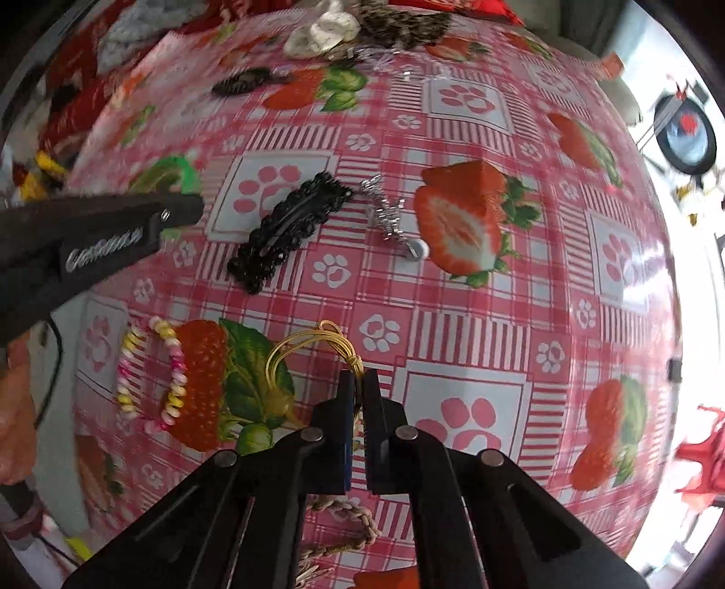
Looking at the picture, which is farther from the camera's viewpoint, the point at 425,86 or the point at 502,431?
the point at 425,86

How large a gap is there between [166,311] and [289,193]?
104mm

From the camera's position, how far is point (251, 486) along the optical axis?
2.44 inches

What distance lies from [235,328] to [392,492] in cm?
11.2

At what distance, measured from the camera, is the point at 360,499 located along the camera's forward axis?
0.12m

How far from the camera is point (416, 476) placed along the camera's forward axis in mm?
64

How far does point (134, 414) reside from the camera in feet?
0.41

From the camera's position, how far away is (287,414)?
0.419 ft

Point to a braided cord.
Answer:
[354,521]

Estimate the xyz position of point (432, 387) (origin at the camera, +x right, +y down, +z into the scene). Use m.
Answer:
(0.037, 0.037, 0.126)

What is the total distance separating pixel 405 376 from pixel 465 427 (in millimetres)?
40

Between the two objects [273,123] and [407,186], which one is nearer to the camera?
[407,186]

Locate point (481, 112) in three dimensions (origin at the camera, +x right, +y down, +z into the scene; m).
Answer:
(0.099, -0.155, 0.161)

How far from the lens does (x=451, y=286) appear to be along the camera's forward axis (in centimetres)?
13.5

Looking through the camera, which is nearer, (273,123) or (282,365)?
(282,365)

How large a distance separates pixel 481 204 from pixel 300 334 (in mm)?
125

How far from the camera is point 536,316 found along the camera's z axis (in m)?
0.13

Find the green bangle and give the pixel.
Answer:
(181, 170)

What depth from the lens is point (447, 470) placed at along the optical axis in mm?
61
